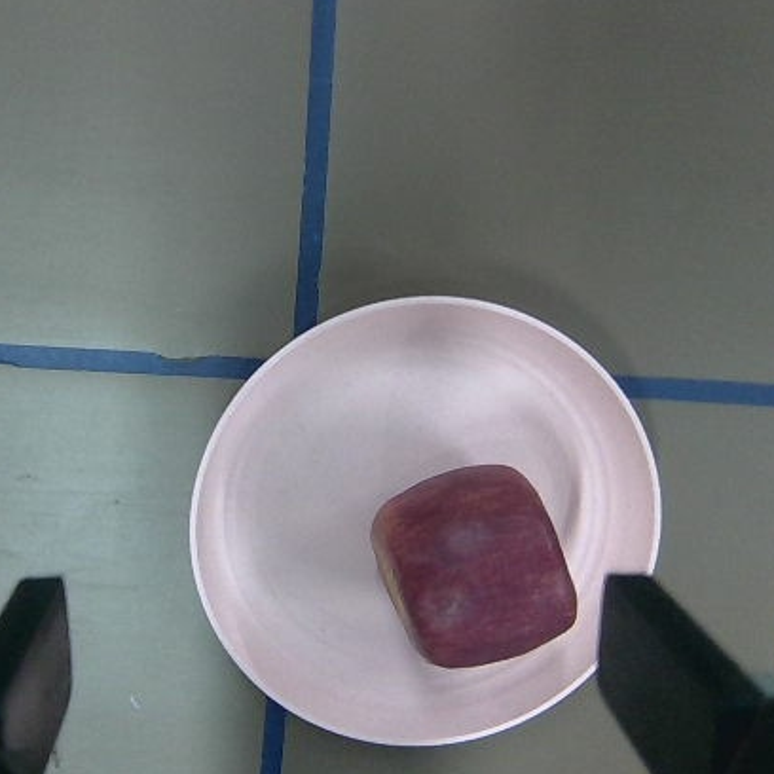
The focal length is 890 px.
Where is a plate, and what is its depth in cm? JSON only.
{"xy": [401, 391], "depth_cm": 38.1}
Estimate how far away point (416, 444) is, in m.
0.39
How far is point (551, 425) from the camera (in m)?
0.38
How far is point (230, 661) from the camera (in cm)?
41.1
